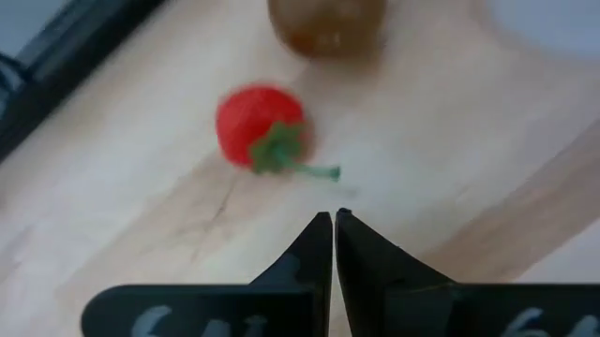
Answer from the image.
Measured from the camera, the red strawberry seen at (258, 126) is 12.6 cm away.
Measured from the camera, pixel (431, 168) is 13.3 cm away.
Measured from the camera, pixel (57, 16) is 18.1 cm away.
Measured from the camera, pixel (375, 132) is 14.1 cm away.
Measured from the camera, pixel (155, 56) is 17.7 cm away.
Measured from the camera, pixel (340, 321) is 13.3 cm away.
